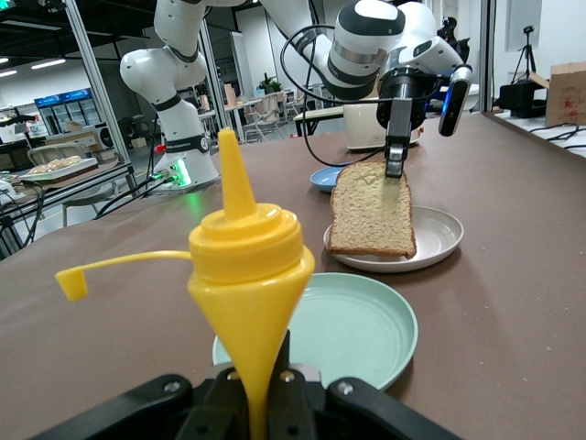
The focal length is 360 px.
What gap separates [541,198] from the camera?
600 millimetres

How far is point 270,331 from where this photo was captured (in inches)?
4.48

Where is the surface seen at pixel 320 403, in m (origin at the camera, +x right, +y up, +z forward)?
(0.008, -0.057, 0.110)

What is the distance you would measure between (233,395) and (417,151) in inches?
40.70

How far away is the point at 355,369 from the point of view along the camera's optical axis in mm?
316

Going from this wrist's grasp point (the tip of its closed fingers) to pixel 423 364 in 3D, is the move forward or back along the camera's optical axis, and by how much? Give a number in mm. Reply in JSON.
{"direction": "forward", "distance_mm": 152}

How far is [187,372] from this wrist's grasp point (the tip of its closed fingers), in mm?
234

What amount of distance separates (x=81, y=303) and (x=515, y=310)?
56.7 centimetres

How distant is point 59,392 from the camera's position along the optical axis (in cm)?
35.7

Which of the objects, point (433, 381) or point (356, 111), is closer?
point (433, 381)

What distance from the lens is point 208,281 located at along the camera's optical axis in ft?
0.364

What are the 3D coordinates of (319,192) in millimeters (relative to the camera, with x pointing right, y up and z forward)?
(55, 67, 825)

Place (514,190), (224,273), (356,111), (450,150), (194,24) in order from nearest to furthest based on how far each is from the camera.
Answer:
(224,273) < (514,190) < (194,24) < (450,150) < (356,111)

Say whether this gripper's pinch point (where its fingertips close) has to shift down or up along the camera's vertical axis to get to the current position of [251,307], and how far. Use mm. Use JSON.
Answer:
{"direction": "up", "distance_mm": 33}

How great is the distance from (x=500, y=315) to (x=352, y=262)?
17.5cm

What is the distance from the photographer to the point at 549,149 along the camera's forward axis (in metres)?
0.849

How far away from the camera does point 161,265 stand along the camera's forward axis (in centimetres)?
60.0

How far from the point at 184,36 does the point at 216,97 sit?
77.1cm

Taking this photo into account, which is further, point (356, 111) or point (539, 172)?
point (356, 111)

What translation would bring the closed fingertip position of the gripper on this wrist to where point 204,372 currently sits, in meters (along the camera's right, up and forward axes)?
(-0.079, -0.090, 0.187)

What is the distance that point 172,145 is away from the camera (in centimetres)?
105.4

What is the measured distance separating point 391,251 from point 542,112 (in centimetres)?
119.4

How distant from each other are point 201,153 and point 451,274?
0.843 metres

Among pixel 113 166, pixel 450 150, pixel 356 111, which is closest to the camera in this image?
pixel 450 150

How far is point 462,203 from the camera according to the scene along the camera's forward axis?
0.631m

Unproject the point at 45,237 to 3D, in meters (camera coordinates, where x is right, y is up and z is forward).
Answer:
(-0.608, -0.039, 0.853)

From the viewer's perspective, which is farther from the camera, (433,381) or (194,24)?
(194,24)
